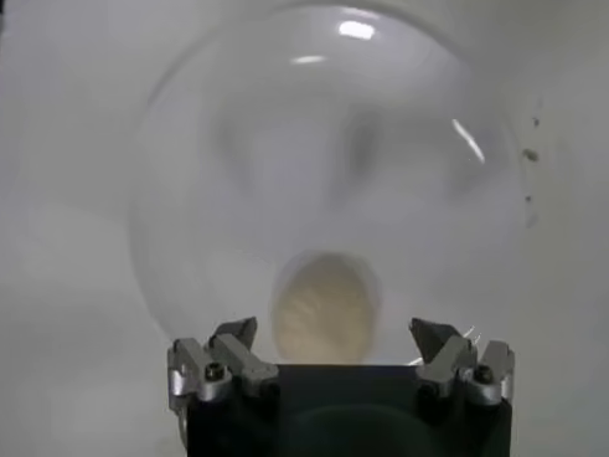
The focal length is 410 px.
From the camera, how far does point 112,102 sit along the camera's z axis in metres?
0.320

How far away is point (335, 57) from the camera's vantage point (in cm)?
31.7

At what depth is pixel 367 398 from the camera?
14.4cm

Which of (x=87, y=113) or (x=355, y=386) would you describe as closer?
(x=355, y=386)

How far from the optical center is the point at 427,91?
31.4 cm

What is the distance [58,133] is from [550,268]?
0.417 metres

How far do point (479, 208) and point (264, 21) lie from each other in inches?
8.74

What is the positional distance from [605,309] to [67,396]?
458 mm

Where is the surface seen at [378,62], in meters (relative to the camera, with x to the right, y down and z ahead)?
(0.058, -0.128, 0.313)

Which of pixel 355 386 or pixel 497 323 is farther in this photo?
pixel 497 323

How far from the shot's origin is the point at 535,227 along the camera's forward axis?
34.0 centimetres

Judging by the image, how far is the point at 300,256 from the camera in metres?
0.328

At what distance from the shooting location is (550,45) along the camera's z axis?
0.337 metres

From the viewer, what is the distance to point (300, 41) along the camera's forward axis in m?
0.312

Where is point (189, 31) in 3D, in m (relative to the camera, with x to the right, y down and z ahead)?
(-0.091, -0.155, 0.322)

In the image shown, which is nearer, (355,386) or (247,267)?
(355,386)

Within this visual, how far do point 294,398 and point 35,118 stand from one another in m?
0.305

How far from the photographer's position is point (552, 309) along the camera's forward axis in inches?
13.53

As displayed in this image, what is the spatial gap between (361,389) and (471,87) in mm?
266

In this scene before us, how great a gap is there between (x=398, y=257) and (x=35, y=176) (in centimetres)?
29.3

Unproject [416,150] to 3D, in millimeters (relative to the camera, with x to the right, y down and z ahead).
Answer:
(91, -63, 327)
